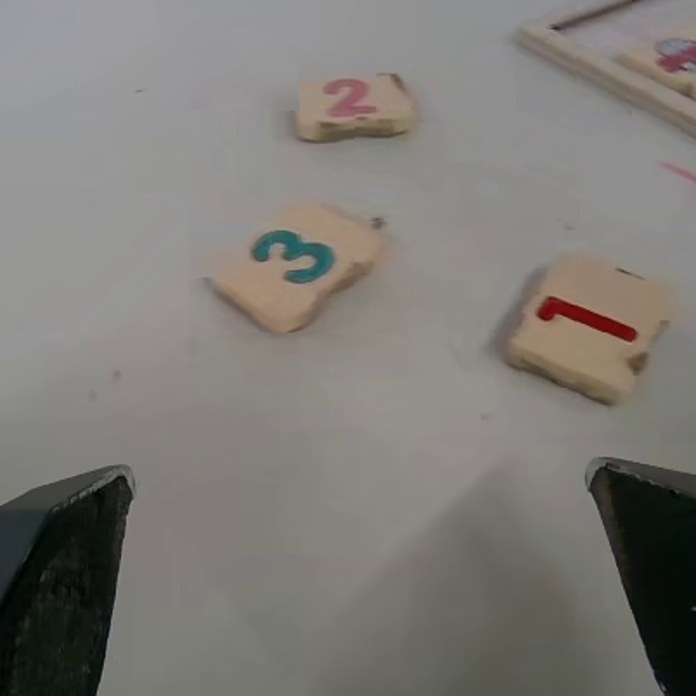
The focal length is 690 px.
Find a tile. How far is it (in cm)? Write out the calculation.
Position in the image: (594, 321)
Edges: (528, 300), (649, 351)
Apparent size = √((649 - 528)² + (351 - 300)²) = 131 px
Real size ≈ 2.7 cm
Depth = focal length · real size / apparent size = 690 · 2.7 / 131 = 14.2 cm
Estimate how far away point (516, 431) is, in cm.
13.7
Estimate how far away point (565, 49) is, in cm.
22.3
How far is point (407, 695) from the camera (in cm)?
10.6
